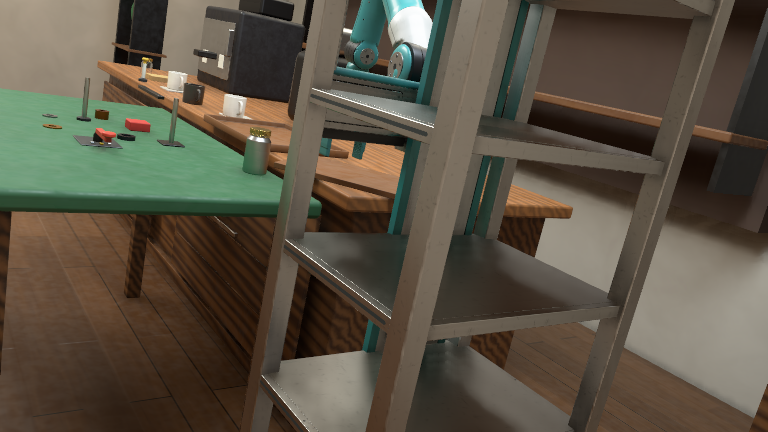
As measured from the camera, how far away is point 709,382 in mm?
3132

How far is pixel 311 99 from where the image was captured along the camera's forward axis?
3.377 feet

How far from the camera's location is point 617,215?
140.05 inches

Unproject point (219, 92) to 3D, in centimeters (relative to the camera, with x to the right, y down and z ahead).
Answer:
(-100.2, -75.2, 387.3)

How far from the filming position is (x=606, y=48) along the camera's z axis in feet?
11.223

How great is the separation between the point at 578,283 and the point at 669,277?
2.399 metres

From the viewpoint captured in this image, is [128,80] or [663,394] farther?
[128,80]

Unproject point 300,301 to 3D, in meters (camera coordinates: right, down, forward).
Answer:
(-0.270, 0.277, 2.057)

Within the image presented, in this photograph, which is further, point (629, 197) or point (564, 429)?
point (629, 197)

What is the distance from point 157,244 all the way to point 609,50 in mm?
2630

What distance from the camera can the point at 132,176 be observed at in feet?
5.014

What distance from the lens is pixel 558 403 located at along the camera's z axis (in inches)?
106.50

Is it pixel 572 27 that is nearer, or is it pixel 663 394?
pixel 663 394

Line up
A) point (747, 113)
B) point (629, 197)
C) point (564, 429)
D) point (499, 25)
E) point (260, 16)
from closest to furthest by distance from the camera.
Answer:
point (499, 25)
point (564, 429)
point (747, 113)
point (629, 197)
point (260, 16)

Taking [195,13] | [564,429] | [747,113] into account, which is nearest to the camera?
[564,429]

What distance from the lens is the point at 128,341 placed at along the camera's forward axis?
2.467 metres

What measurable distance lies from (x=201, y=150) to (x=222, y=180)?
0.383m

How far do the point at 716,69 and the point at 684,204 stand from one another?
64.2 centimetres

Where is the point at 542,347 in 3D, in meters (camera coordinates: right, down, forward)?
(0.815, 0.676, 3.267)

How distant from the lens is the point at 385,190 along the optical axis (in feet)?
6.253

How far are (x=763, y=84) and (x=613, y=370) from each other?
1.924 metres

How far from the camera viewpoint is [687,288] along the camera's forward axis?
3230mm

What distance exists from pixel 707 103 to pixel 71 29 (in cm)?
523.2
